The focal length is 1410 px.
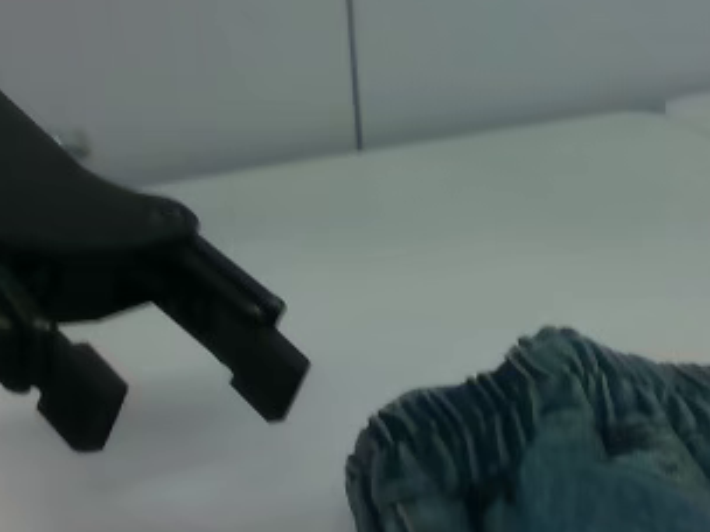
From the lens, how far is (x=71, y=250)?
1.222ft

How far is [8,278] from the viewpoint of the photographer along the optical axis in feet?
1.212

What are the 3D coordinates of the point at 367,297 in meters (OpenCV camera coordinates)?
(0.006, 0.014, 0.624)

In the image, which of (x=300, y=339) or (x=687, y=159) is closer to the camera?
(x=300, y=339)

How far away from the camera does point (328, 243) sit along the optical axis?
27.08 inches

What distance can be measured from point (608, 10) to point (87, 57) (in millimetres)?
317

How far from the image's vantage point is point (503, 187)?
29.53 inches

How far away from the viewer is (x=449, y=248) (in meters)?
0.671

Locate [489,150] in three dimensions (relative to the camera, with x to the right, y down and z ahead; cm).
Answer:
(7.8, -6.7, 81.3)

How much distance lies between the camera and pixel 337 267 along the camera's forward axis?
658 mm

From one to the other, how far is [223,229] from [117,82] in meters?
0.120

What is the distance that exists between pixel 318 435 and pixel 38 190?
166 mm

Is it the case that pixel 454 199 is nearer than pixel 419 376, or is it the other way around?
pixel 419 376

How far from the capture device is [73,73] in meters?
0.765

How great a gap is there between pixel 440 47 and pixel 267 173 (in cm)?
13.1

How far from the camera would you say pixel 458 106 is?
0.849m

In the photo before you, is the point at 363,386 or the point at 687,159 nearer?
the point at 363,386
